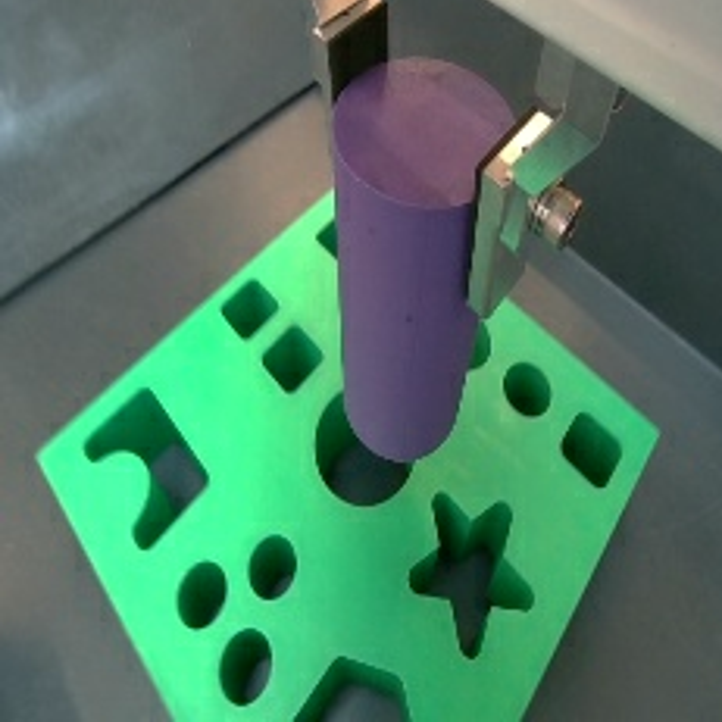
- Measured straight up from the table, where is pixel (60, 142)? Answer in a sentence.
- It's 4.3cm up.
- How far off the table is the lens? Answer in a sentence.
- It's 27.7cm up.
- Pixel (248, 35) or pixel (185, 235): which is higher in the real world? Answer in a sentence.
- Pixel (248, 35) is higher.
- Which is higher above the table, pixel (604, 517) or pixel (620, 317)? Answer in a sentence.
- It's pixel (604, 517).
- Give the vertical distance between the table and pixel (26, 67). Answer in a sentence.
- Its height is 7.4cm.
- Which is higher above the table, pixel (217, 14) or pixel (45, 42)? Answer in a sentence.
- Pixel (45, 42) is higher.
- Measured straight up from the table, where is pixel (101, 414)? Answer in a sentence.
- Its height is 4.7cm.
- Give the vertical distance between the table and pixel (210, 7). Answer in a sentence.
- Its height is 6.0cm.
